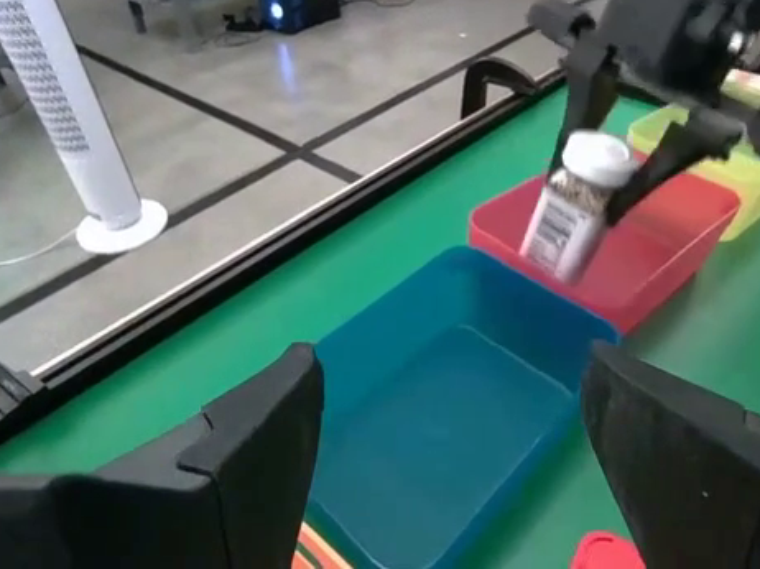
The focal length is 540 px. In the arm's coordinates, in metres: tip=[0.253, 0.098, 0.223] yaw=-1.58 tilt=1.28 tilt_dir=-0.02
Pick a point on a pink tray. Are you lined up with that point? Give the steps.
Pink tray: at (653, 250)
Where the gripper would land, going straight down: below the image
Offset right in the image ~ 0.229 m
Offset up in the image ~ 0.334 m
Image right, in the arm's axes = (cos(yaw), sin(yaw)) = (cos(-1.58), sin(-1.58)) = (-0.009, -1.000)
Image up, in the arm's axes = (-sin(yaw), cos(yaw)) = (1.000, -0.009)
Move = offset right * image right + offset up * image up = 0.229 * (-0.009, -1.000) + 0.334 * (1.000, -0.009) = (0.332, -0.232) m
Target = tip + move = (0.253, 0.098) + (0.332, -0.232) = (0.585, -0.134) m
Distance to move = sqrt(0.332**2 + (-0.232)**2) = 0.405 m
Lined up (within 0.02 m)? 0.405 >= 0.02, so no
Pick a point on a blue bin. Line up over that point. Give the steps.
Blue bin: at (456, 360)
Where the gripper would land, going straight down: below the image
Offset right in the image ~ 0.037 m
Offset up in the image ~ 0.204 m
Image right, in the arm's axes = (cos(yaw), sin(yaw)) = (cos(-1.58), sin(-1.58)) = (-0.009, -1.000)
Image up, in the arm's axes = (-sin(yaw), cos(yaw)) = (1.000, -0.009)
Move = offset right * image right + offset up * image up = 0.037 * (-0.009, -1.000) + 0.204 * (1.000, -0.009) = (0.204, -0.039) m
Target = tip + move = (0.253, 0.098) + (0.204, -0.039) = (0.457, 0.059) m
Distance to move = sqrt(0.204**2 + (-0.039)**2) = 0.208 m
Lined up before moving (within 0.02 m)? 0.208 >= 0.02, so no
